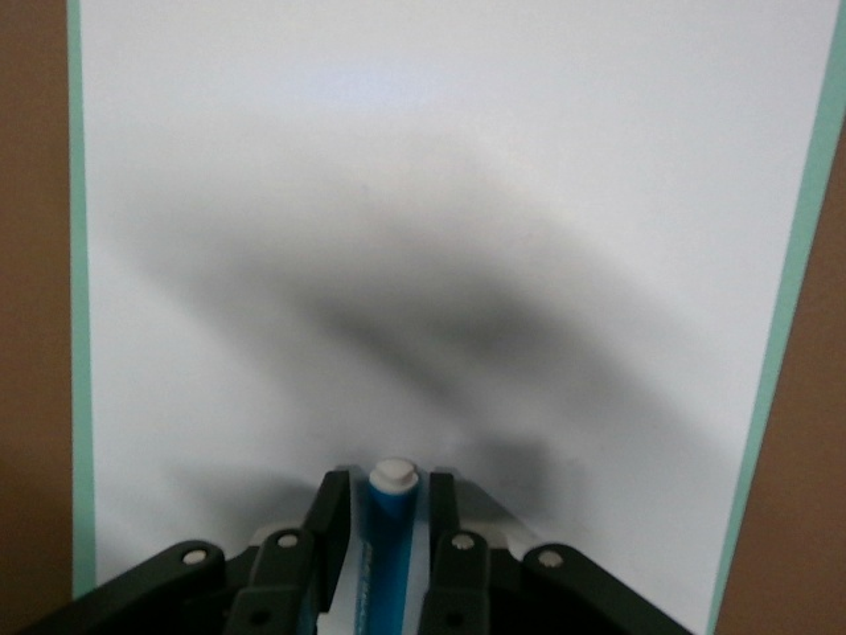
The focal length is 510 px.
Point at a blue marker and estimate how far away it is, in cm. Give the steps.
Position in the image: (391, 486)
Opposite edges: (363, 544), (411, 550)
Apparent size = √((411 - 363)² + (550 - 544)²) = 48 px
Physical size ≈ 1.5 cm
Depth = focal length · physical size / apparent size = 510 · 1.5 / 48 = 15.9 cm
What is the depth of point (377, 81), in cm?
14.6
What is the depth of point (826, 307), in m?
0.151
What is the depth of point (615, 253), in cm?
15.1
